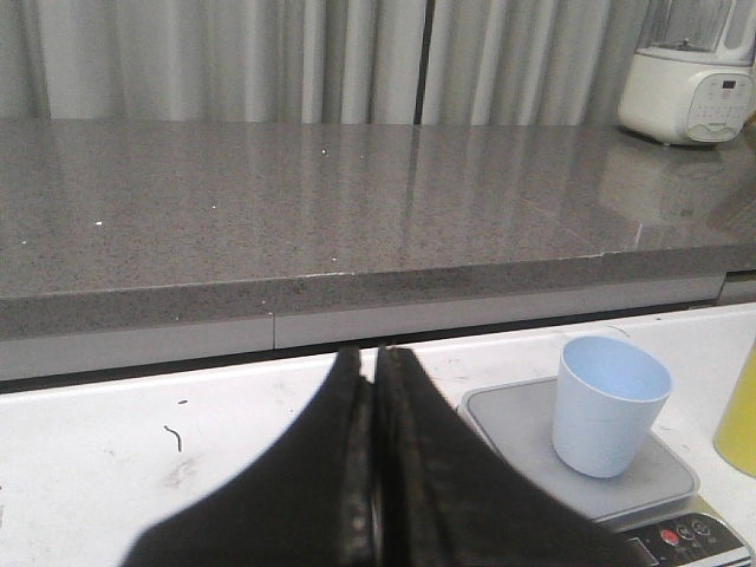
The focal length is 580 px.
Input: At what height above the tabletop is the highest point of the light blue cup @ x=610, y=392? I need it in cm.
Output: 12.1 centimetres
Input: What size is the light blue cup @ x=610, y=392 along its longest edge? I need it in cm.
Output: 10.1 centimetres
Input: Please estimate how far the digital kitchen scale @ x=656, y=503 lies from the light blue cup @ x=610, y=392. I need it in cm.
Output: 8.1 centimetres
